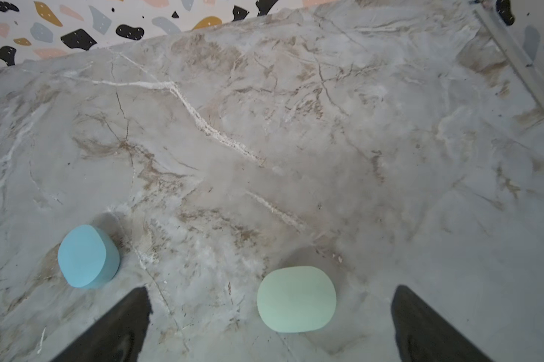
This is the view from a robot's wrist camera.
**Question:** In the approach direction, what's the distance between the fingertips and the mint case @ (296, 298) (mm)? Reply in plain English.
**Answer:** Moving straight along its axis, the tool tip reaches the level of the mint case @ (296, 298) after 59 mm.

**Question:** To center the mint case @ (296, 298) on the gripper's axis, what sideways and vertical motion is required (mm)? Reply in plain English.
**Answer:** The alignment correction needed for the mint case @ (296, 298) in gripper coordinates is 18 mm right and 81 mm down.

